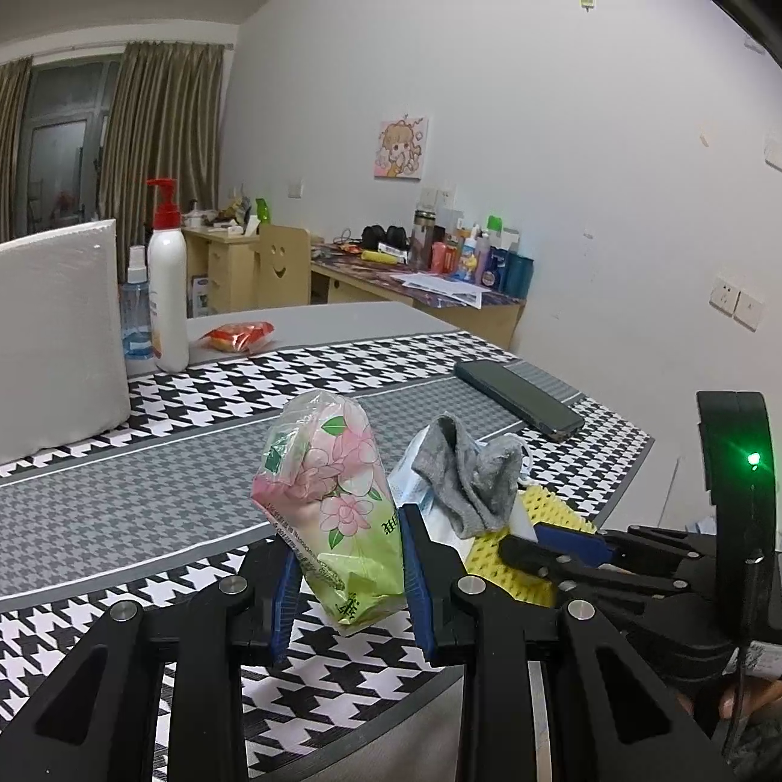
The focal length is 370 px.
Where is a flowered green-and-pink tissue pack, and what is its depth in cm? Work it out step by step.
Location: (322, 489)
Opposite edges: (276, 529), (390, 494)
Span in the image = √((390 - 276)² + (529 - 494)²) = 119 px
Actual span ≈ 3.4 cm
Depth = focal length · actual span / span in the image = 370 · 3.4 / 119 = 10.6 cm
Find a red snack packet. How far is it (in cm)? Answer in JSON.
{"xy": [232, 337], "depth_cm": 40.6}
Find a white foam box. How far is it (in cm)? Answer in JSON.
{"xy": [38, 394], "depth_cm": 20.0}
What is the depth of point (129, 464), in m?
0.23
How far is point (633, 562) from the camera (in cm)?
14.8
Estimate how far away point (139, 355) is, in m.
0.38
